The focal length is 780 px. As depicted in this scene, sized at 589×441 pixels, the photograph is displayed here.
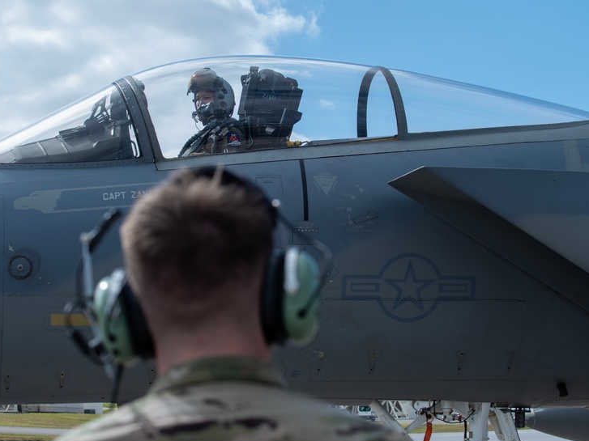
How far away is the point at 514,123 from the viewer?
586 centimetres

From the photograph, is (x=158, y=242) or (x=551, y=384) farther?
(x=551, y=384)

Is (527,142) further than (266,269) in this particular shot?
Yes

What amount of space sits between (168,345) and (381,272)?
3.62 m

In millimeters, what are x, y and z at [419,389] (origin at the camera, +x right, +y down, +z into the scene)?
(829, 1128, 5225)

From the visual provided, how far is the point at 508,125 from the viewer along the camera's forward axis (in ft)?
19.2

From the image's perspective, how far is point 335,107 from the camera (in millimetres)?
5607

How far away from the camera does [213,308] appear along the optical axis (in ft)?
4.63

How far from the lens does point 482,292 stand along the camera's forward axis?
514 cm

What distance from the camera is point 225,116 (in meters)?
5.36

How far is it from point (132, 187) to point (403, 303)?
1868 millimetres

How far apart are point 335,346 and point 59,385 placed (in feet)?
5.63

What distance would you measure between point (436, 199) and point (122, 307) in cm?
363

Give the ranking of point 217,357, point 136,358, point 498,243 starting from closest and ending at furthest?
1. point 217,357
2. point 136,358
3. point 498,243

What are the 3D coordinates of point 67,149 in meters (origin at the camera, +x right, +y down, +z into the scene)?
(-1.52, -0.48, 5.15)

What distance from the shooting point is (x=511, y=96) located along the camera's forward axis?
6.30 m

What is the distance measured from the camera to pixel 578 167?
5700 millimetres

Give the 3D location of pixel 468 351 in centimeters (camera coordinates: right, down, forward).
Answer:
(114, 86, 514)

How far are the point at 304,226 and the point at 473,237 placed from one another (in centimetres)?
112

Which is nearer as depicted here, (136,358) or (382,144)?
(136,358)

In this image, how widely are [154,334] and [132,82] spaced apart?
14.2 ft

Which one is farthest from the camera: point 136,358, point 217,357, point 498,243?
point 498,243

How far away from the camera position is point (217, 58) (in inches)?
232
